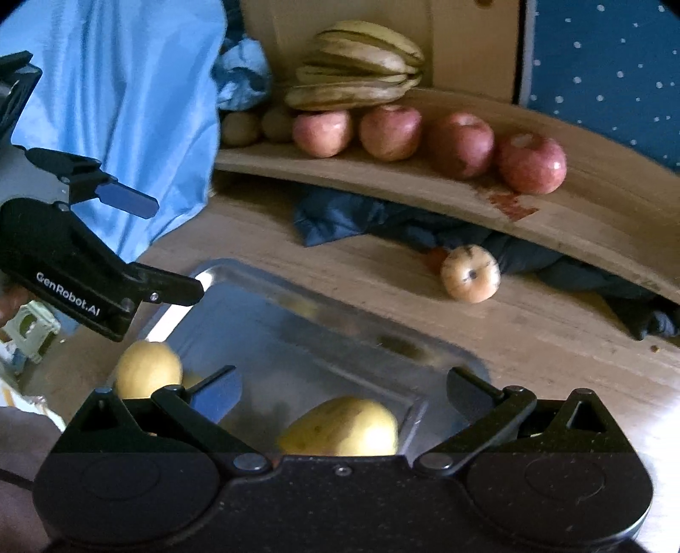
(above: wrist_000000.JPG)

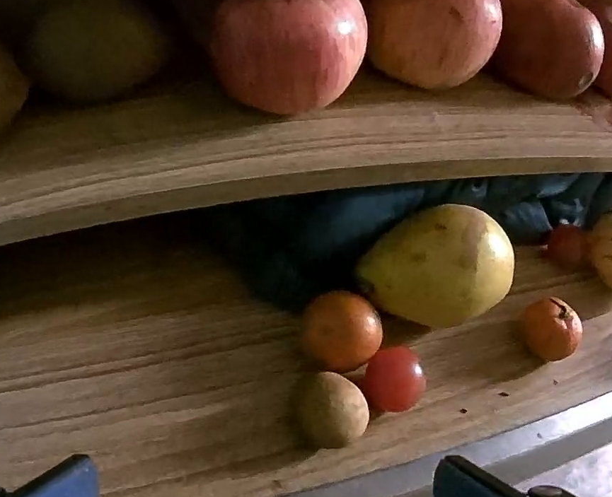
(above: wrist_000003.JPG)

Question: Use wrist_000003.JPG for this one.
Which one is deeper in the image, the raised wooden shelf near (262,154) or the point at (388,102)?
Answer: The point at (388,102).

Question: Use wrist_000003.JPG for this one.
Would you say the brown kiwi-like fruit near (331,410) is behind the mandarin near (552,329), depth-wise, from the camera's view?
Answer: No.

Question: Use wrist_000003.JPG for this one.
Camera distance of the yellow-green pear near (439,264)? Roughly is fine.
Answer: About 20 cm.

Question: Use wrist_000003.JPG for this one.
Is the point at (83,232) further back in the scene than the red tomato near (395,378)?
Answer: Yes.

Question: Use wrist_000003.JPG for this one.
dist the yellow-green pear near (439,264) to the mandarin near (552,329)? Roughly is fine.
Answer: About 7 cm.

